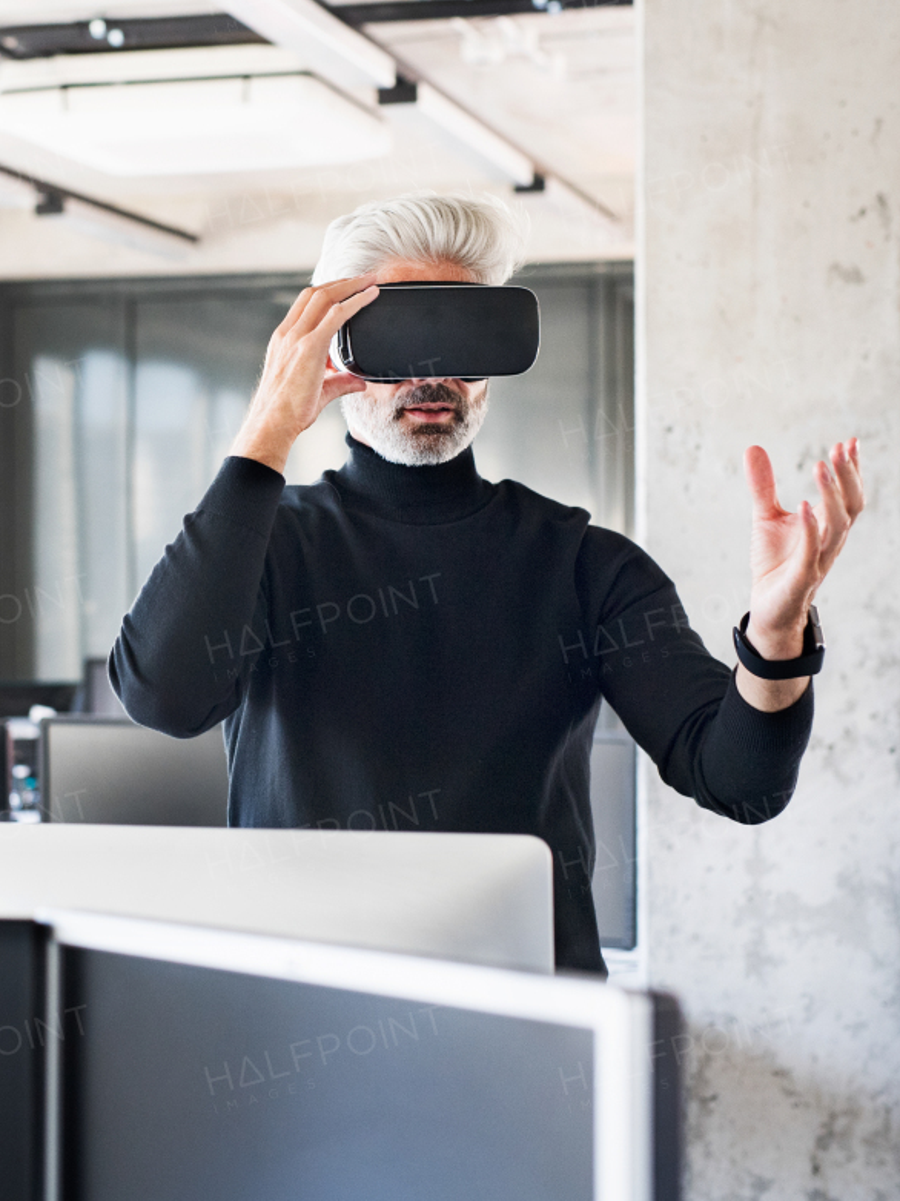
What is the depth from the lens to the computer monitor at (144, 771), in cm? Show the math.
Edges: (41, 768), (227, 773)
True size across the line of sight ~ 34.7 cm
Size in the image = sqrt((227 - 41)**2 + (773 - 768)**2) = 186 px
Focal length ~ 1770 px
Distance from the camera = focal length * true size / size in the image = 1770 * 34.7 / 186 = 330.2 cm
